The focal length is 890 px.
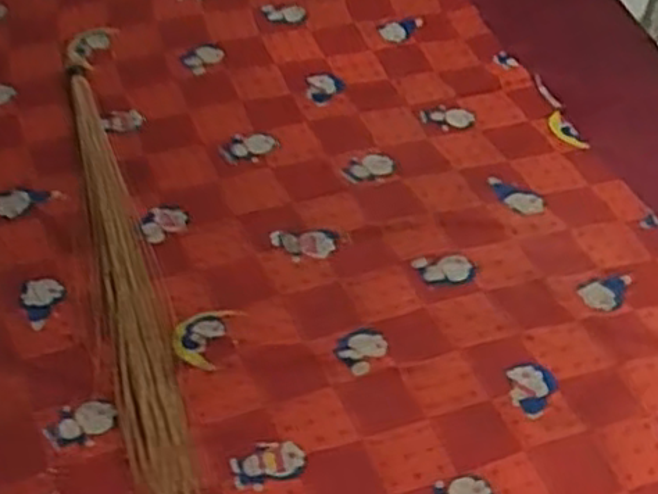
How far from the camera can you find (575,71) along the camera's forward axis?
160.4cm

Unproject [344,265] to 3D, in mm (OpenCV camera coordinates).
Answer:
(21, 25, 1189)

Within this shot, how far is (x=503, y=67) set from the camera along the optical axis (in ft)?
5.040

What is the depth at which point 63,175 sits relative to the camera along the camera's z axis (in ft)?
4.389

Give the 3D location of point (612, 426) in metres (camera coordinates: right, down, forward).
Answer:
(0.325, 0.206, 1.015)

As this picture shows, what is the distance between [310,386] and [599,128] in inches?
27.14

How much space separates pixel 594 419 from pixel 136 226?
2.163 ft

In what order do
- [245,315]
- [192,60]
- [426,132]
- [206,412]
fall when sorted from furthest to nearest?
[192,60]
[426,132]
[245,315]
[206,412]

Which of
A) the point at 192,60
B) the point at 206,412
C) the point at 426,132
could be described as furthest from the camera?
the point at 192,60

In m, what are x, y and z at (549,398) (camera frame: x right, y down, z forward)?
(0.258, 0.179, 1.040)

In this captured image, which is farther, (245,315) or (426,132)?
(426,132)

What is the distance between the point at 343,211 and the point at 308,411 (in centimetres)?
33.3

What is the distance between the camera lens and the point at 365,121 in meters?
1.383

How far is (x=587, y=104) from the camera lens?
58.89 inches

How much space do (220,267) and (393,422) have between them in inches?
13.60

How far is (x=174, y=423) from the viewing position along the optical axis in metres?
0.995

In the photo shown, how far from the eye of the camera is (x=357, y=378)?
3.482 ft

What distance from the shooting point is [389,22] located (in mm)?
1609

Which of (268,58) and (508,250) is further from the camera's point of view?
(268,58)

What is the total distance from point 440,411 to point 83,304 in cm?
47.8

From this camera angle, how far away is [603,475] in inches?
38.18

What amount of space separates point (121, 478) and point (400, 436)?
0.316 metres

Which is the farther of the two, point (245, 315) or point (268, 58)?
point (268, 58)
